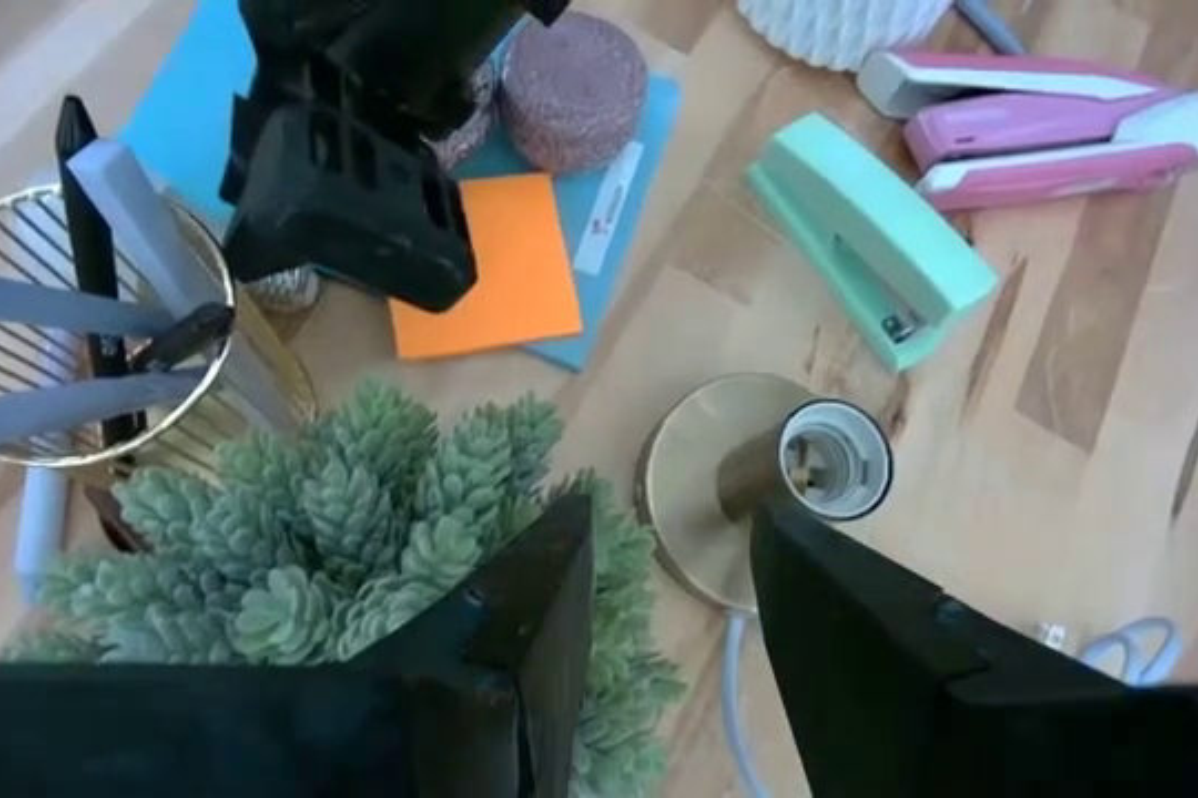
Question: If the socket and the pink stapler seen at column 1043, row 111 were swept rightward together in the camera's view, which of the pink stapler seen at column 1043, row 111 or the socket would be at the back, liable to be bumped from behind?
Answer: The socket

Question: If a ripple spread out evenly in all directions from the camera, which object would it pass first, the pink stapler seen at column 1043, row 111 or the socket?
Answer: The socket

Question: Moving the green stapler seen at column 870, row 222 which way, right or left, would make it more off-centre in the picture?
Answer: Right

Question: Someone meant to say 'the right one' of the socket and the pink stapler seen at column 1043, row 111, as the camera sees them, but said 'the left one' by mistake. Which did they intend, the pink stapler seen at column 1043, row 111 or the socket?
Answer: The pink stapler

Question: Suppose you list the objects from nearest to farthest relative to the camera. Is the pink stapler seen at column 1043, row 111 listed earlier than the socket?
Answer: No

